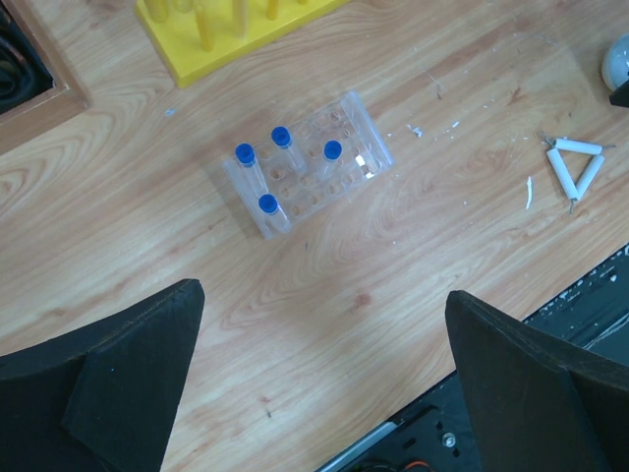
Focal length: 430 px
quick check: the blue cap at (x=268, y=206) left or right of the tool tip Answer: Left
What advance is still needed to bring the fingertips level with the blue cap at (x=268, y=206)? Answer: 0.139 meters
